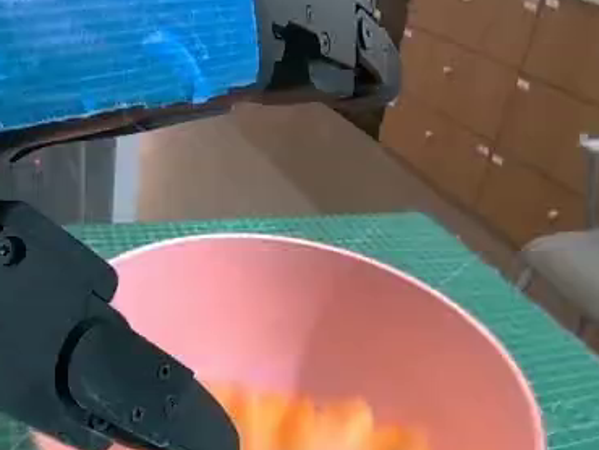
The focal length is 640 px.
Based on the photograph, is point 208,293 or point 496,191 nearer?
point 208,293

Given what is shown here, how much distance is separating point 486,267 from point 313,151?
2061mm

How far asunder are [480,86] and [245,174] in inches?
33.76

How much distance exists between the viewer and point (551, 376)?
436mm

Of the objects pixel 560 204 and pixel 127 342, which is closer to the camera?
pixel 127 342

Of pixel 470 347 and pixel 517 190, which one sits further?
pixel 517 190

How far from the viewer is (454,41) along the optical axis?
7.407 feet

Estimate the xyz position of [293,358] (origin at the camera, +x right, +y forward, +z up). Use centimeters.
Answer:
(-0.3, 33.1, -6.9)

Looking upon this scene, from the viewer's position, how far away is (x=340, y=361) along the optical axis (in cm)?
32.7

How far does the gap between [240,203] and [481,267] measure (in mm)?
1546

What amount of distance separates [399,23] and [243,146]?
836 mm

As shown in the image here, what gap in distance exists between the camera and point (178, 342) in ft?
1.01

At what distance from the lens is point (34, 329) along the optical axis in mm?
85

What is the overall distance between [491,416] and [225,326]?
0.13m

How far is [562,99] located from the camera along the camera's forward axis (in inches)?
74.23

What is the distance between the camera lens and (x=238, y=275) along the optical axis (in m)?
0.32

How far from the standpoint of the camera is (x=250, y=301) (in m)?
0.33

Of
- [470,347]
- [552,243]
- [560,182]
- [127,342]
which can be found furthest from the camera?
[560,182]

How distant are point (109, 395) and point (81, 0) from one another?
0.196 ft

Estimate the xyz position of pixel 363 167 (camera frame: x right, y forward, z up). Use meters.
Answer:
(0.248, 2.517, 0.227)

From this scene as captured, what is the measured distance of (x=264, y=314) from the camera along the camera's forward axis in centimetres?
33.1

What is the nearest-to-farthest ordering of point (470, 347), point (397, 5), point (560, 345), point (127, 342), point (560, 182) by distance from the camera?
point (127, 342), point (470, 347), point (560, 345), point (560, 182), point (397, 5)

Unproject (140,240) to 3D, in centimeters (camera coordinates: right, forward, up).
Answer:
(-12.6, 49.5, -1.2)
